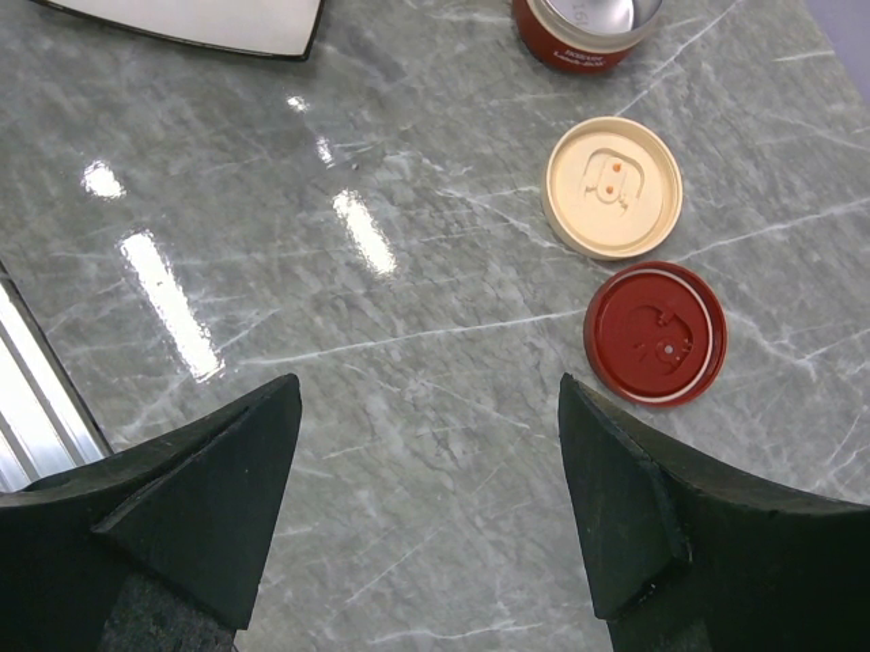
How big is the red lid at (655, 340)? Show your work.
Actual size ≈ 11.6 cm
Edges: (655, 262), (655, 405)
Apparent size = 405 - 262 = 143 px
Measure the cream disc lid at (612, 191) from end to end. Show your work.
Actual size ≈ 11.9 cm
Edges: (612, 117), (612, 258)
Apparent size = 258 - 117 = 141 px
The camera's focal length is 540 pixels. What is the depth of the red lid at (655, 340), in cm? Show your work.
Distance = focal length · actual size / apparent size = 540 · 11.6 / 143 = 43.8 cm
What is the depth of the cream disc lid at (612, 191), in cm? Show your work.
Distance = focal length · actual size / apparent size = 540 · 11.9 / 141 = 45.6 cm
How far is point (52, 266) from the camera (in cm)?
38.2
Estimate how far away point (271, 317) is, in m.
0.401
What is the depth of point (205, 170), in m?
0.404
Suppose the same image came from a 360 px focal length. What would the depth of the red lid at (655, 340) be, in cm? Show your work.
Distance = focal length · actual size / apparent size = 360 · 11.6 / 143 = 29.2 cm
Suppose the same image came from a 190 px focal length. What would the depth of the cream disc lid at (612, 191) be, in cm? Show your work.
Distance = focal length · actual size / apparent size = 190 · 11.9 / 141 = 16.0 cm
